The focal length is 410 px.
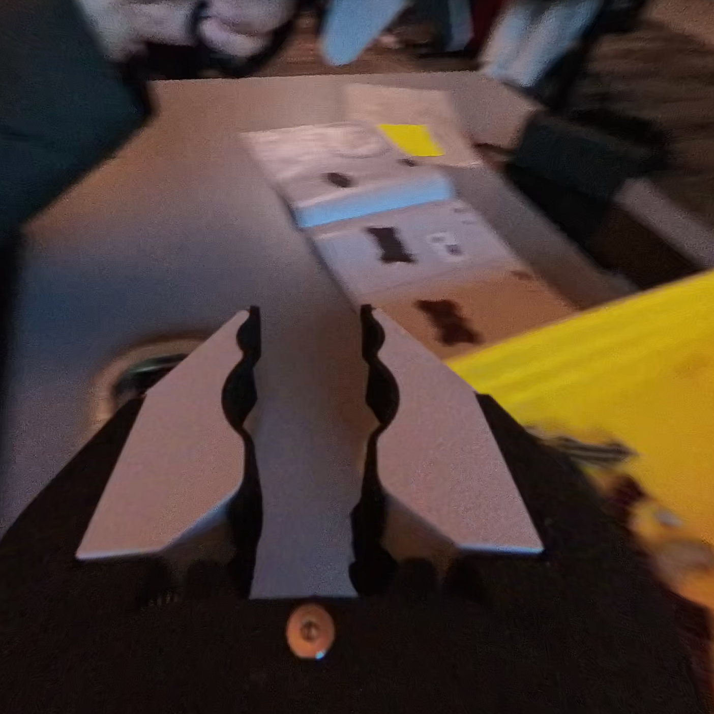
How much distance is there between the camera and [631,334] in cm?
25.7

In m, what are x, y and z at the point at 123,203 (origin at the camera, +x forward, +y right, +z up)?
(0.364, -0.223, 0.147)

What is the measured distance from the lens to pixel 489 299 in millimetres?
364

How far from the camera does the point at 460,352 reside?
12.74 inches

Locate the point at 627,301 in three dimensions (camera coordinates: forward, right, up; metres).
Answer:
(0.229, 0.140, 0.030)

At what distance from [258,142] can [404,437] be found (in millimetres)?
481

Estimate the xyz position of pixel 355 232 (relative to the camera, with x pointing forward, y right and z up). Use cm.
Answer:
(38.6, -0.3, 12.0)

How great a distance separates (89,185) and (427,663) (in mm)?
467

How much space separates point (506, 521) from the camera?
0.232ft

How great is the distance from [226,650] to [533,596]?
0.138 feet

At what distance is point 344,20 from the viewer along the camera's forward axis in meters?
0.19

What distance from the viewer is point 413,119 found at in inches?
21.90

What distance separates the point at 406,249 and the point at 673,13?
6.03 metres

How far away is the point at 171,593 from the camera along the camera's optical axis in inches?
2.55

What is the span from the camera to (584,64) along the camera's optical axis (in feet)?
6.65

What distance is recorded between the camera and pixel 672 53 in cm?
360.5

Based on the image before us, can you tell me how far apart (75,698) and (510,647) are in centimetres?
5.0
